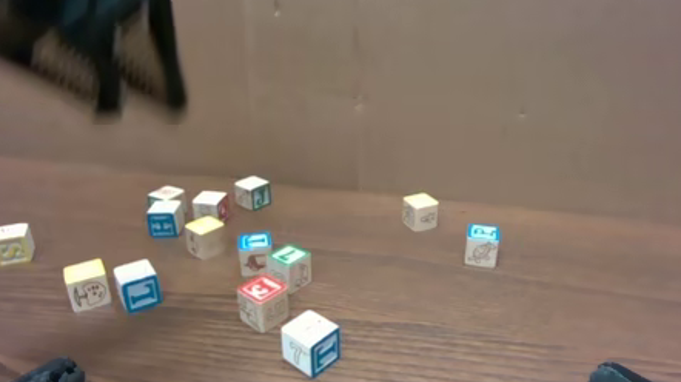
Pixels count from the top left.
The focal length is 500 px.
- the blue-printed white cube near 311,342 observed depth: 341 mm
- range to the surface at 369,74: 600 mm
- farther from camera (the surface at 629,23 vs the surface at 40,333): the surface at 629,23
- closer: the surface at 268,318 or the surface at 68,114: the surface at 268,318
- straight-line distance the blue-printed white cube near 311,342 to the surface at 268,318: 67 mm
